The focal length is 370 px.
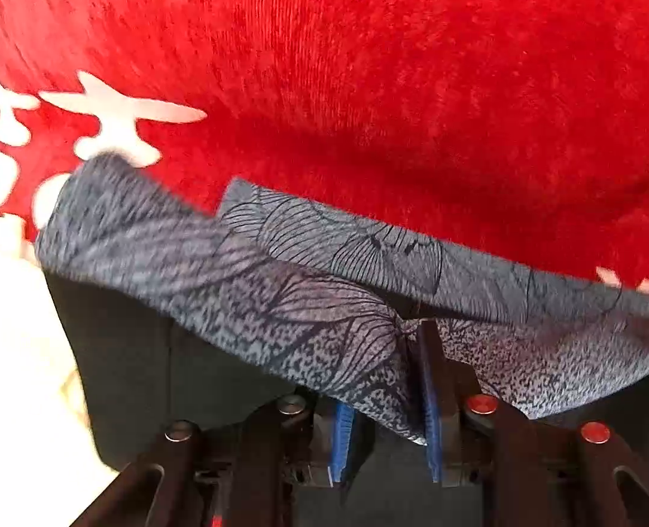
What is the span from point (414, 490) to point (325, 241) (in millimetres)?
145

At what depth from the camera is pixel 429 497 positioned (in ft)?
0.522

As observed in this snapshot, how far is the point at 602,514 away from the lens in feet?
0.131

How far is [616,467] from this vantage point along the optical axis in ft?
0.158

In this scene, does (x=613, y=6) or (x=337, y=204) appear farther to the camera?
(x=337, y=204)

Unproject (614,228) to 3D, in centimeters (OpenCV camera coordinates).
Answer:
(19.4, -2.1, 19.3)

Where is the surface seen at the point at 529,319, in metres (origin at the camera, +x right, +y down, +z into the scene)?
(0.116, 0.034, 0.187)

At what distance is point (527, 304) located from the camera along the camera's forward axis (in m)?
0.191

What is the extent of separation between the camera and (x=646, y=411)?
157 mm

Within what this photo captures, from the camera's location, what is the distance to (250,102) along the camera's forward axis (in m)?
0.194

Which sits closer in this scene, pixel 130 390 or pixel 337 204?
pixel 130 390

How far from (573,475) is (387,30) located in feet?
0.540

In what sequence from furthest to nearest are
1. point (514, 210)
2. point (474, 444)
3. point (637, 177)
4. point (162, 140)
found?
point (162, 140), point (514, 210), point (637, 177), point (474, 444)

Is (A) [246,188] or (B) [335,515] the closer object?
(B) [335,515]

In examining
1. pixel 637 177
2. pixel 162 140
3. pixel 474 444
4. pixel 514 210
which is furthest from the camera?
pixel 162 140

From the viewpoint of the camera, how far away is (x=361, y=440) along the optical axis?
16.8cm

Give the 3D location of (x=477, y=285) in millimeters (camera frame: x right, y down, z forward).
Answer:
(84, 13, 193)

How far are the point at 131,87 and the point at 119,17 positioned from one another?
62 millimetres

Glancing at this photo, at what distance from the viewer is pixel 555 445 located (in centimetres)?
6.5

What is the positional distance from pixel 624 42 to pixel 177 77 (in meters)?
0.231

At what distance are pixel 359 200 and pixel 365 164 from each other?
0.079 ft

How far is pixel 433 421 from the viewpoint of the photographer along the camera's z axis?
0.255 ft

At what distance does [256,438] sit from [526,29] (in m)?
0.164
